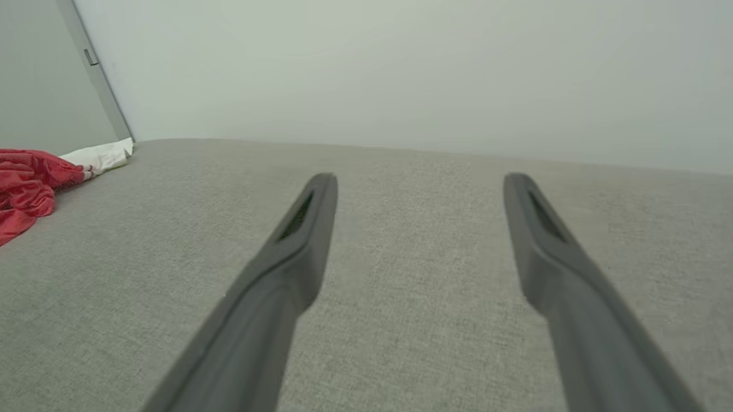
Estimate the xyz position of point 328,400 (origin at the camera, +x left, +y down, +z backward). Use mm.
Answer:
(20, 103, -236)

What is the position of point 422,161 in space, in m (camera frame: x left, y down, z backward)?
(-0.063, -0.050, -0.466)

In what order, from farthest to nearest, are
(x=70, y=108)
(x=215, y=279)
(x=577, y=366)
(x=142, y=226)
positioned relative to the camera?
(x=70, y=108)
(x=142, y=226)
(x=215, y=279)
(x=577, y=366)

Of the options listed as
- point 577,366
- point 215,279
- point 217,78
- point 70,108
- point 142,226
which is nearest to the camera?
point 577,366

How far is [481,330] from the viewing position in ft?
0.828

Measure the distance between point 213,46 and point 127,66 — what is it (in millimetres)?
273

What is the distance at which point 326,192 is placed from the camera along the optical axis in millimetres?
103

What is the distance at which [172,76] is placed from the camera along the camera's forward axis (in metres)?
0.888

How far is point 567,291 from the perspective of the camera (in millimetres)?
73

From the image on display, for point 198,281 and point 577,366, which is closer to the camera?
point 577,366

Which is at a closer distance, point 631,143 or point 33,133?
point 631,143

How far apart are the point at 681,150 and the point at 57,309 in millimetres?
698

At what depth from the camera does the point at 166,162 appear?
582 mm

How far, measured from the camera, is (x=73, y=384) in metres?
0.282

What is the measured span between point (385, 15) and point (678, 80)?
16.29 inches

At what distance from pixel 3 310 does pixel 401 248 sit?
0.314 meters

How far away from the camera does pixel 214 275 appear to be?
1.122 ft

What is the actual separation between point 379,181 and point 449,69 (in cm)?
27.3

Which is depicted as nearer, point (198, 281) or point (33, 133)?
point (198, 281)

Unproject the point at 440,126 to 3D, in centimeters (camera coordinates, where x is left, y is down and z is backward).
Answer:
(-11.9, -12.9, -66.2)

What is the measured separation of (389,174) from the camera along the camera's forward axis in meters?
0.445

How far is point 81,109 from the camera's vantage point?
964 mm

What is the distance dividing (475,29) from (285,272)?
0.566 m
